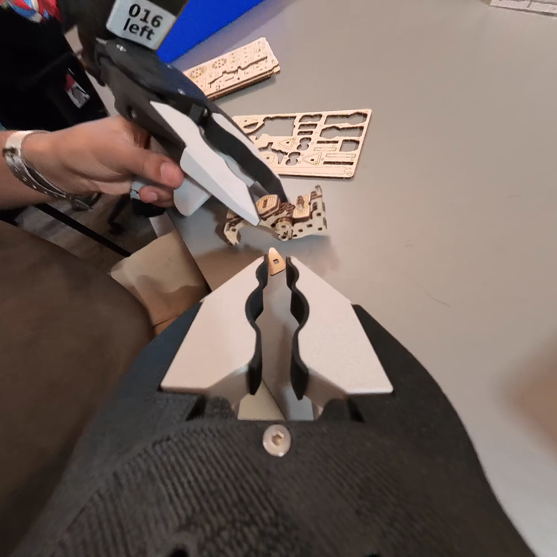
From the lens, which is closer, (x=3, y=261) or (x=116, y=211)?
(x=3, y=261)

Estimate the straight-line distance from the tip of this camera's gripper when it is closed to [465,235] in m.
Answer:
0.134

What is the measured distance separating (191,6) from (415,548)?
610mm

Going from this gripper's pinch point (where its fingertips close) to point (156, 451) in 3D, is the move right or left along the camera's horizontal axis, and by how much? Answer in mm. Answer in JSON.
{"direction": "left", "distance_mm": 25}

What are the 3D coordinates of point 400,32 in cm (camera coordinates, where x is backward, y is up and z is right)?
(-28.1, 29.6, 14.7)

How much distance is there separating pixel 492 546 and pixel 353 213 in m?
0.188

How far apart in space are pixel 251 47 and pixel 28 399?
46.8 cm

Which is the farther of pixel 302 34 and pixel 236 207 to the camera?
pixel 302 34

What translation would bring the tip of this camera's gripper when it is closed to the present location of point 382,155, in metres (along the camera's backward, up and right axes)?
(-0.061, 0.098, 0.095)

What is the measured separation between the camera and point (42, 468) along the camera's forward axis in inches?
5.73

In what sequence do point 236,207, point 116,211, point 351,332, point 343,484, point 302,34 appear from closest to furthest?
1. point 343,484
2. point 351,332
3. point 236,207
4. point 302,34
5. point 116,211

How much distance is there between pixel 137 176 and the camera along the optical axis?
8.27 inches

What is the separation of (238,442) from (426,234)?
0.600 feet

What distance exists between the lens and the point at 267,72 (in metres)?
0.302

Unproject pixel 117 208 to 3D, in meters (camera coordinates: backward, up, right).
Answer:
(-1.292, 0.387, -0.888)

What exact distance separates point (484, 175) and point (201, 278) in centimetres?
30.7

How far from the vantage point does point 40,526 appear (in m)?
0.042

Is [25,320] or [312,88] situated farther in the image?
[312,88]

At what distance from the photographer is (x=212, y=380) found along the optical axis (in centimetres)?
6.5

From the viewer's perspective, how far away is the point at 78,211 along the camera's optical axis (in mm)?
1609

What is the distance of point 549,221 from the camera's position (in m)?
0.155

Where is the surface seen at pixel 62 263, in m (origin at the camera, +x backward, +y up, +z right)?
(-0.245, 0.016, -0.227)

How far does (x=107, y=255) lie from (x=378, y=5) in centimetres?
151.2

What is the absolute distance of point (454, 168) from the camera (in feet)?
0.619

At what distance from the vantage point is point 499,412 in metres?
0.123

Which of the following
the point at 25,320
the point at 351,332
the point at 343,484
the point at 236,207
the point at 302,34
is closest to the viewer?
the point at 343,484

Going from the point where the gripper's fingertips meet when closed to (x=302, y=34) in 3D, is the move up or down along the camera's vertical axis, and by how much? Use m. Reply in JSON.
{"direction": "up", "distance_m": 0.339}
